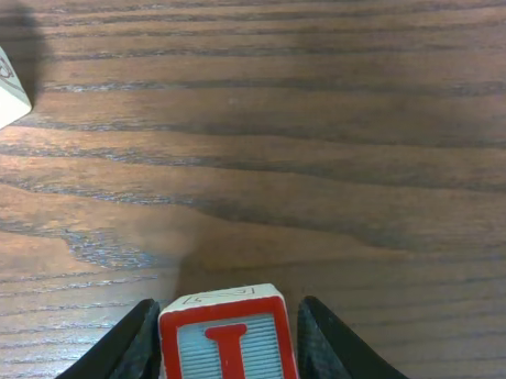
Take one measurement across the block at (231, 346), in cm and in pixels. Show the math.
Actual size ≈ 2.9 cm
Edge pixels: (162, 356), (290, 338)
Size in the image = √((290 − 162)² + (356 − 338)²) = 129 px
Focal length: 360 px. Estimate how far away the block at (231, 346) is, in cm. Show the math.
Distance = focal length × actual size / size in the image = 360 × 2.9 / 129 = 8.1 cm
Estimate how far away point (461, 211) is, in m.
0.114
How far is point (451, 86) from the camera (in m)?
0.121
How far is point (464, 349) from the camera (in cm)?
10.7
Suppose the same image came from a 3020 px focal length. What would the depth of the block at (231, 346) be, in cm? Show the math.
Distance = focal length × actual size / size in the image = 3020 × 2.9 / 129 = 67.9 cm
